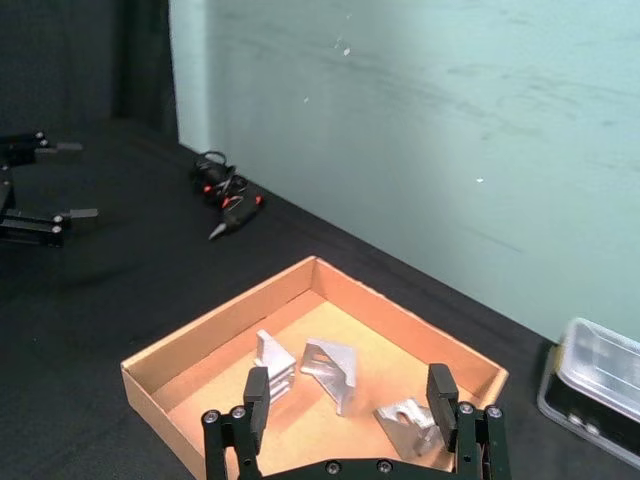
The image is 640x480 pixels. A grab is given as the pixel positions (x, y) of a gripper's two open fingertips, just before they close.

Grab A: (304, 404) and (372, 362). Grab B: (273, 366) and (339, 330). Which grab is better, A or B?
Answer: A

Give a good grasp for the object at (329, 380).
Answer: [[314, 391], [357, 364]]

